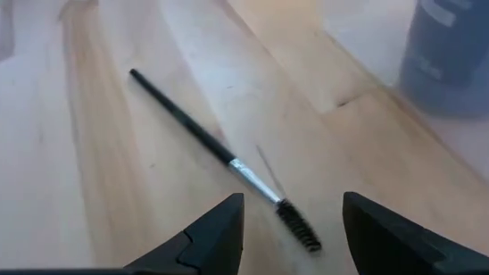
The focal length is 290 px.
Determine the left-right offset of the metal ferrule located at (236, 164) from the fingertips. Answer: 2.7 centimetres left.
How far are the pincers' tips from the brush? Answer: 1.1 centimetres.
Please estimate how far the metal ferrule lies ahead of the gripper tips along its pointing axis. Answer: 3.0 centimetres.
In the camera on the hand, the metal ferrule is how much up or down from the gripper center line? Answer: 0.5 centimetres up.
